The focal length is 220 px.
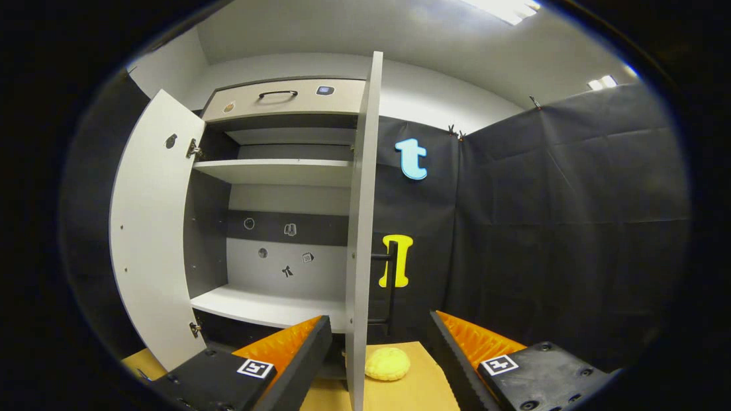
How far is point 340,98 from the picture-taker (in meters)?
0.512

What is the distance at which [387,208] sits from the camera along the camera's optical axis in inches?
44.65

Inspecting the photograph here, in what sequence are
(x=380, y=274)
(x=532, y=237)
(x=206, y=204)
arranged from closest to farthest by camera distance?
(x=206, y=204) < (x=532, y=237) < (x=380, y=274)

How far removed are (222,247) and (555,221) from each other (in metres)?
1.334

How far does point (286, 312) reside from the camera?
52.6 cm

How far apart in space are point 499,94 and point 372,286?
297.8 cm

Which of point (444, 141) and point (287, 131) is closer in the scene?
point (287, 131)

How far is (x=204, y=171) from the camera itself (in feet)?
1.680

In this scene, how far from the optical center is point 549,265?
57.2cm

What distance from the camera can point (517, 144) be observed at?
843 mm

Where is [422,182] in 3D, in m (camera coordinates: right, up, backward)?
(0.331, 0.154, -1.211)

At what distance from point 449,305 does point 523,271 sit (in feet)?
1.771

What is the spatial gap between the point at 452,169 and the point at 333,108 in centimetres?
101.1

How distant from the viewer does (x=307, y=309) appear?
57.8 centimetres

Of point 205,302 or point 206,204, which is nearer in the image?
point 205,302

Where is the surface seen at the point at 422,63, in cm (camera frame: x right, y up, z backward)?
(61.0, 185.1, -182.7)

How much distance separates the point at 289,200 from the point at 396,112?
107.7 cm

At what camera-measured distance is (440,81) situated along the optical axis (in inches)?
69.74

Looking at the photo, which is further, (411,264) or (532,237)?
(411,264)

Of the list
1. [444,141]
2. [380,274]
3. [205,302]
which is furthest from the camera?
[444,141]

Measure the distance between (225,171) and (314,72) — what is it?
5.573ft

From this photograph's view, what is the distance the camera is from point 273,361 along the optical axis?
0.071 m

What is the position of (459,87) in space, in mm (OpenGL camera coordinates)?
(979, 1475, -1803)
